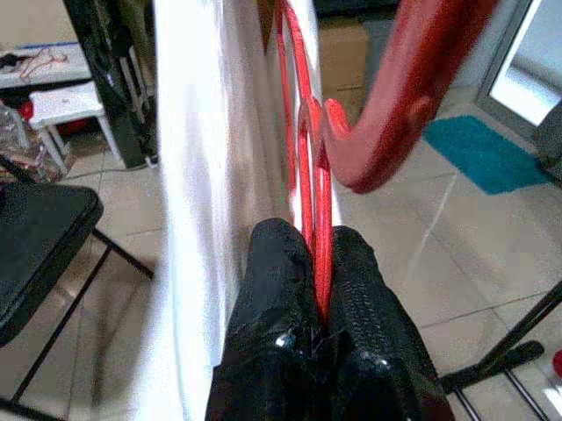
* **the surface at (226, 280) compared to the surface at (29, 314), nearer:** the surface at (226, 280)
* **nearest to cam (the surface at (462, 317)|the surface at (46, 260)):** the surface at (46, 260)
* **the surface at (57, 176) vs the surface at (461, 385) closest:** the surface at (461, 385)
